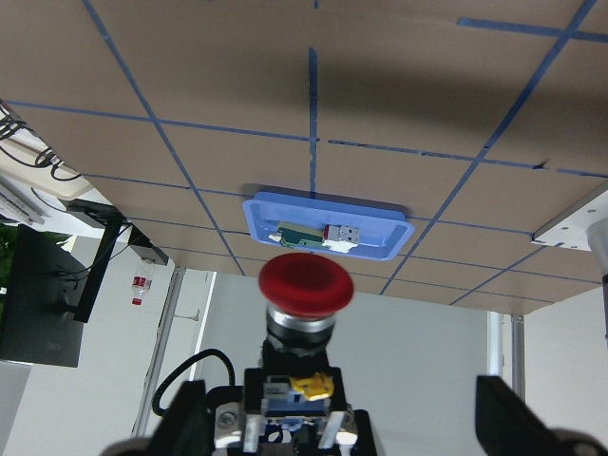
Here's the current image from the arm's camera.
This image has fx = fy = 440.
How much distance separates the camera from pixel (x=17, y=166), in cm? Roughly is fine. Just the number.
102

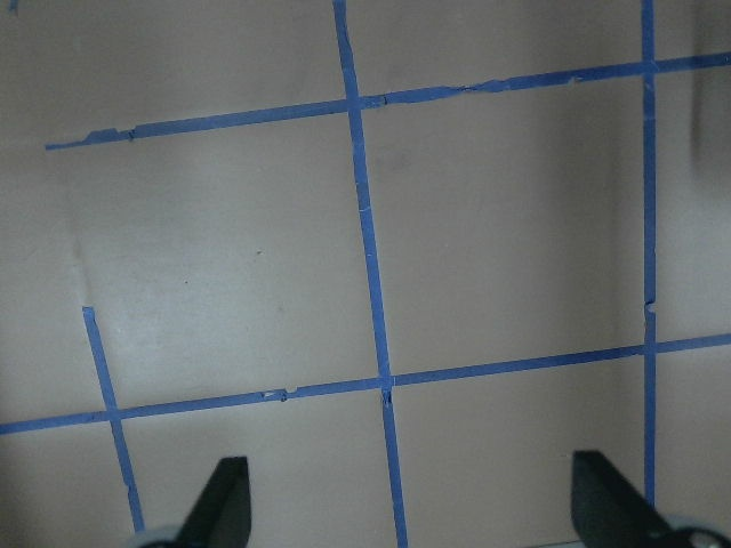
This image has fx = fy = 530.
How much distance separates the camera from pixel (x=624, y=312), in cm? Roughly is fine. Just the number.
47

